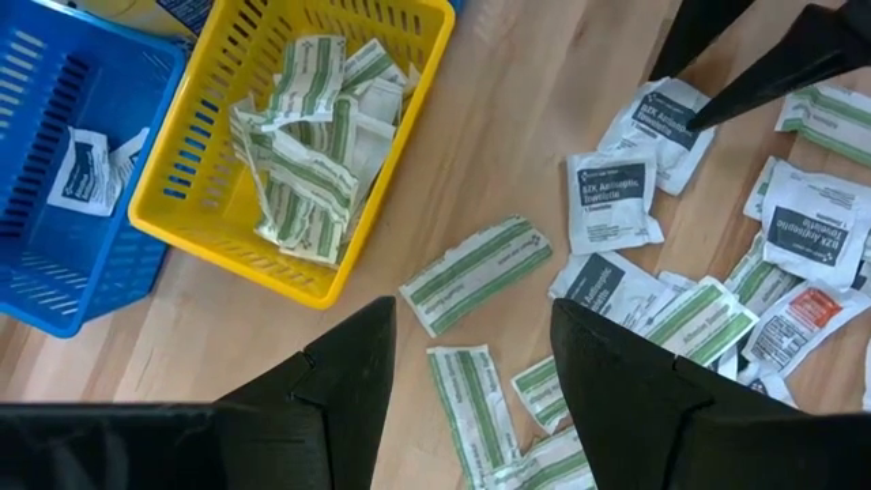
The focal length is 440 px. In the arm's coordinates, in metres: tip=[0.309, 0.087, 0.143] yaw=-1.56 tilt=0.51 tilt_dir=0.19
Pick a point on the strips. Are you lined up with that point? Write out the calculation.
Strips: at (475, 270)
Spot straight below the gripper: (483, 320)
Offset right in the picture: about -0.004 m
Offset up in the picture: about 0.027 m
Picture right, in the arm's axes = (cos(yaw), sin(yaw)) = (cos(-1.56), sin(-1.56)) = (0.011, -1.000)
Picture up, in the arm's axes = (-sin(yaw), cos(yaw)) = (1.000, 0.011)
Move = offset right * picture right + offset up * picture up = -0.004 * (0.011, -1.000) + 0.027 * (1.000, 0.011) = (0.027, 0.004) m
New position = tip + move = (0.309, 0.087) + (0.027, 0.004) = (0.336, 0.091) m
Length of the move = sqrt(0.027^2 + 0.004^2) = 0.027 m
Lined up (within 0.02 m)? 0.027 >= 0.02, so no
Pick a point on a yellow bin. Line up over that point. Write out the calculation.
Yellow bin: at (407, 123)
Spot straight below the gripper: (483, 320)
Offset right in the picture: about -0.032 m
Offset up in the picture: about 0.088 m
Picture right, in the arm's axes = (cos(yaw), sin(yaw)) = (cos(-1.56), sin(-1.56)) = (0.011, -1.000)
Picture up, in the arm's axes = (-sin(yaw), cos(yaw)) = (1.000, 0.011)
Move = offset right * picture right + offset up * picture up = -0.032 * (0.011, -1.000) + 0.088 * (1.000, 0.011) = (0.088, 0.033) m
New position = tip + move = (0.309, 0.087) + (0.088, 0.033) = (0.397, 0.120) m
Length of the move = sqrt(0.088^2 + 0.033^2) = 0.094 m
Lined up before the move (within 0.02 m)? 0.094 >= 0.02, so no
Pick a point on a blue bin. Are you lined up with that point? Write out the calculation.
Blue bin: at (56, 272)
Spot straight below the gripper: (483, 320)
Offset right in the picture: about -0.252 m
Offset up in the picture: about 0.028 m
Picture right, in the arm's axes = (cos(yaw), sin(yaw)) = (cos(-1.56), sin(-1.56)) = (0.011, -1.000)
Picture up, in the arm's axes = (-sin(yaw), cos(yaw)) = (1.000, 0.011)
Move = offset right * picture right + offset up * picture up = -0.252 * (0.011, -1.000) + 0.028 * (1.000, 0.011) = (0.025, 0.252) m
New position = tip + move = (0.309, 0.087) + (0.025, 0.252) = (0.334, 0.339) m
Length of the move = sqrt(0.025^2 + 0.252^2) = 0.253 m
Lined up (within 0.02 m)? 0.253 >= 0.02, so no
